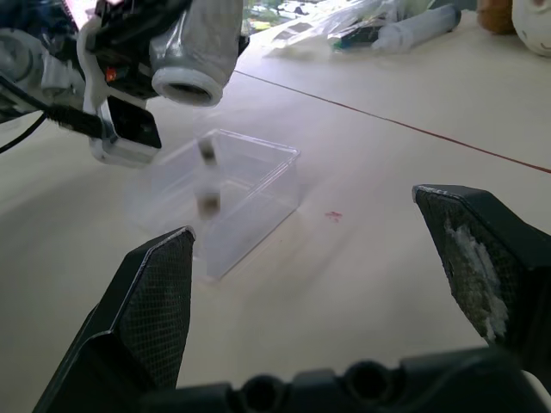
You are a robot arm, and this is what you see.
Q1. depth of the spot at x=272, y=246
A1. ~9.4 inches

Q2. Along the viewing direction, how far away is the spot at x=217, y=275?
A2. ~9.0 inches

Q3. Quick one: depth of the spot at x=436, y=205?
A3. ~3.5 inches

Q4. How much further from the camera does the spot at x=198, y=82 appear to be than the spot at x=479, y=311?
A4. ~5.3 inches

